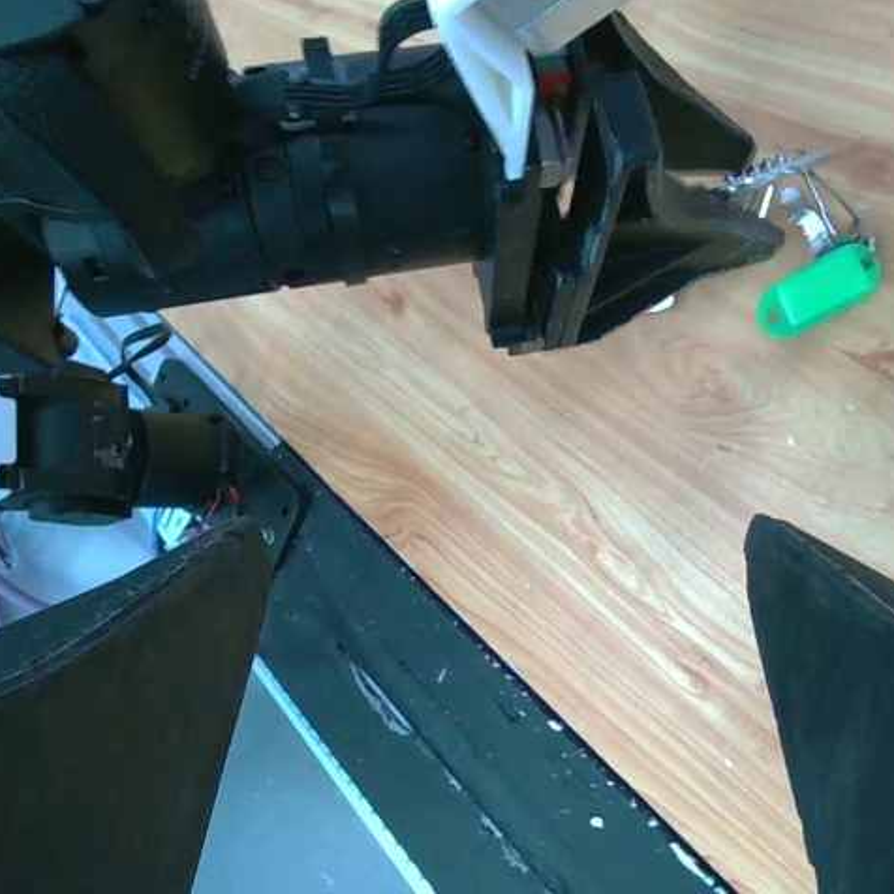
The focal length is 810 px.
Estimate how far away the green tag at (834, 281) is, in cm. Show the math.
Physical size ≈ 4.7 cm
Edge pixels: (759, 321), (877, 260)
Size in the image = √((877 - 759)² + (321 - 260)²) = 133 px
Distance = focal length × physical size / size in the image = 810 × 4.7 / 133 = 28.6 cm
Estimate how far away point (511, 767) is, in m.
0.379
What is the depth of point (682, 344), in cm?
34.5
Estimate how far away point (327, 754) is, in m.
0.458
